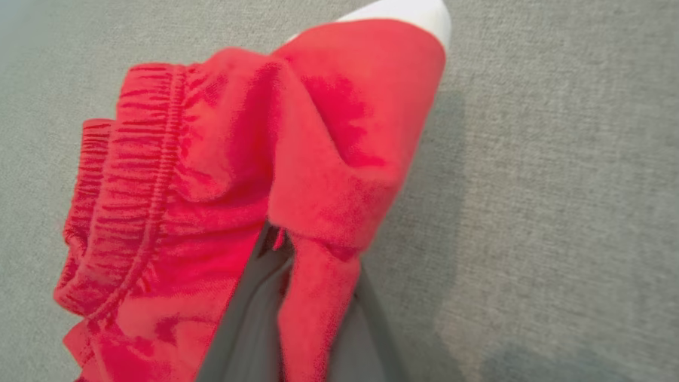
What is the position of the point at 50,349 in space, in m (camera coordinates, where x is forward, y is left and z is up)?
(0.176, 0.150, -0.084)

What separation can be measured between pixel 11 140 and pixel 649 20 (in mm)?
388

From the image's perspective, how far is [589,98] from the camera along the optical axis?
0.454 feet

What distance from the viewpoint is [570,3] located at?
0.509ft

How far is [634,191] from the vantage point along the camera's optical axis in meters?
0.124

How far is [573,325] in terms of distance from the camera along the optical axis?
11.7 centimetres

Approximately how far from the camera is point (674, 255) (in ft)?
0.380

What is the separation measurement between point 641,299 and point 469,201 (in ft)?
0.175

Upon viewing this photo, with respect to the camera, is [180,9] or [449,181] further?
[180,9]

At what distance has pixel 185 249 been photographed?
0.108 metres

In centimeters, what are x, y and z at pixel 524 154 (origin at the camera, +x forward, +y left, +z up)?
(13.7, -6.4, 1.3)

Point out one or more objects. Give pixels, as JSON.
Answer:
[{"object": "garment", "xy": [229, 158]}]

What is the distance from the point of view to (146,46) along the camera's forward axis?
0.234 m

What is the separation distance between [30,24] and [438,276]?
17.71 inches

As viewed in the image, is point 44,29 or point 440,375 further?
point 44,29

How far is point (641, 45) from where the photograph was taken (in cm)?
14.1

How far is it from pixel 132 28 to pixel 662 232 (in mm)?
311

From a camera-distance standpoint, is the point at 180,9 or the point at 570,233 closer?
the point at 570,233
